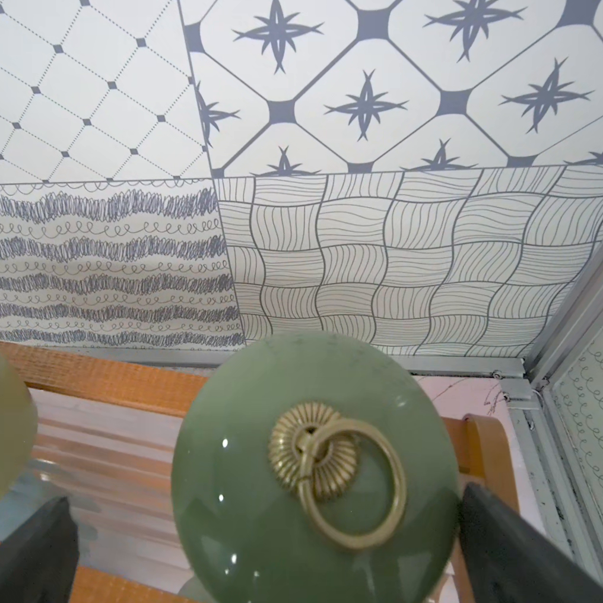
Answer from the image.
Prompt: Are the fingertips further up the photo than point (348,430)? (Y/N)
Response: N

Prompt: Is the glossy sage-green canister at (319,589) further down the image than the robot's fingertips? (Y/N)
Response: Y

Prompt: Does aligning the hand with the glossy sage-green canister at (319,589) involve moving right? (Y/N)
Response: Y

